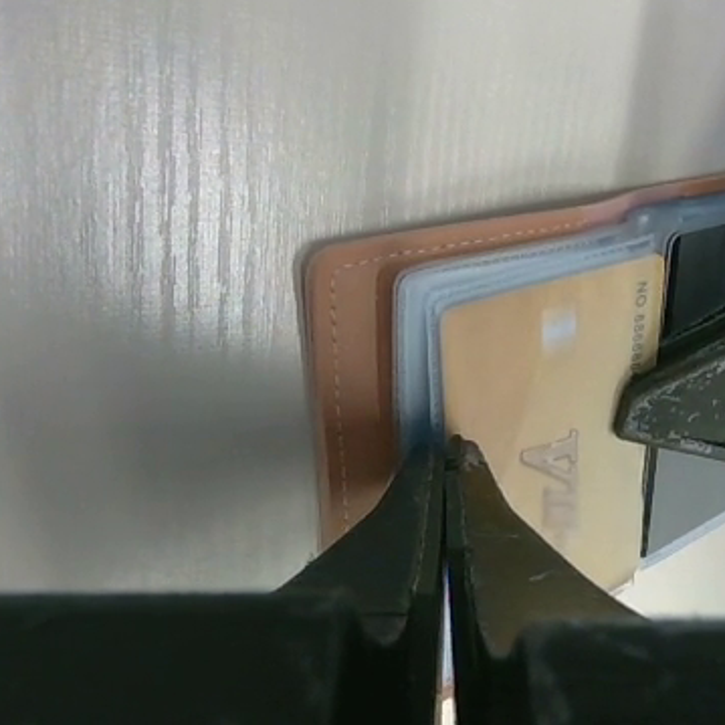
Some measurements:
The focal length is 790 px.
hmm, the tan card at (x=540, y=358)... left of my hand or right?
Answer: Right, judging by the image.
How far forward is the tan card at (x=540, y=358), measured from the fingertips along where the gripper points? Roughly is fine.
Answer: 2 centimeters.
